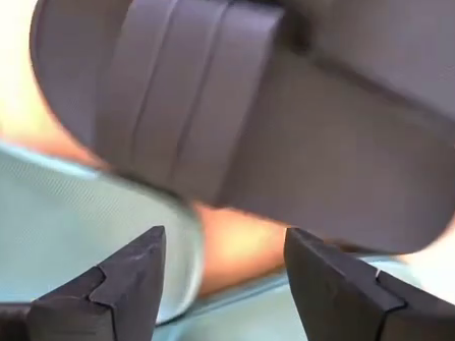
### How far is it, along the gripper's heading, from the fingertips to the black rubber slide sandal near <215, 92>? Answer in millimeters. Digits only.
46

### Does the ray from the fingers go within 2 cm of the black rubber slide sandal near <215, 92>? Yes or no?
No.

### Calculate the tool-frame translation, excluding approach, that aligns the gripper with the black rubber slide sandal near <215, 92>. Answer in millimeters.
left: 2, up: 45

